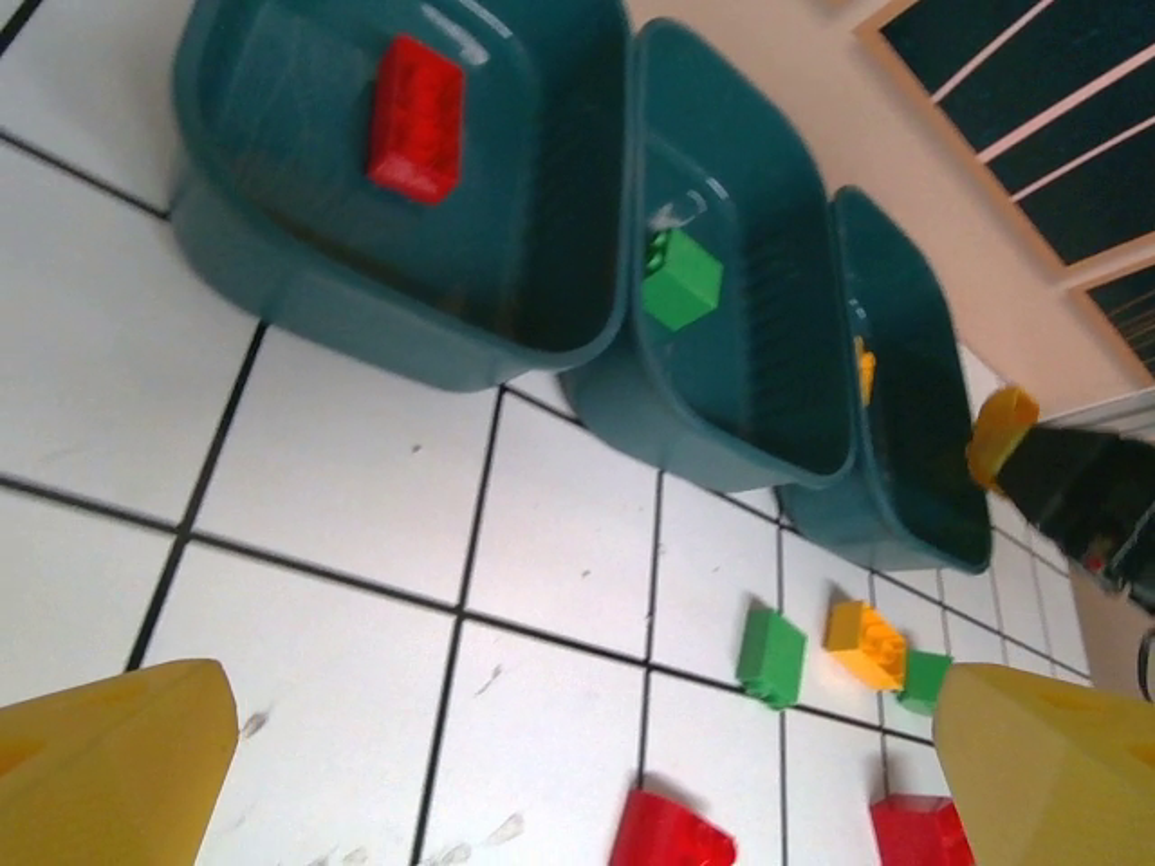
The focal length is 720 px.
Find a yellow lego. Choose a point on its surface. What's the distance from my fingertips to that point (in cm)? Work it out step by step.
Where the fingertips would meet: pixel (584, 697), depth ≈ 9.4 cm
Yellow lego: pixel (863, 641), depth ≈ 40.5 cm
Ahead = object depth - fingertip depth = 40.5 - 9.4 = 31.1 cm
Right of the fingertips ≈ 16.4 cm
Down from the fingertips ≈ 8.2 cm
Distance = √(ahead² + right² + down²) = √(31.1² + 16.4² + 8.2²) = 36.1 cm
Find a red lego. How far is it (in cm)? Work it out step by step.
Position in the image: (419, 100)
Opposite edges: (373, 116), (462, 122)
Span in pixels = √((462 - 373)² + (122 - 116)²) = 89 px
Actual span ≈ 3.7 cm
Distance from the camera = focal length · actual span / span in pixels = 720 · 3.7 / 89 = 29.9 cm
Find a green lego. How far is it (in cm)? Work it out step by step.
Position in the image: (771, 641)
Opposite edges: (764, 701), (780, 614)
Span in pixels = √((780 - 764)² + (701 - 614)²) = 88 px
Actual span ≈ 4.4 cm
Distance from the camera = focal length · actual span / span in pixels = 720 · 4.4 / 88 = 36.0 cm
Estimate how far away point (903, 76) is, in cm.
47.9
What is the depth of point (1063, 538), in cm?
34.9
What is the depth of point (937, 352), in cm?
52.1
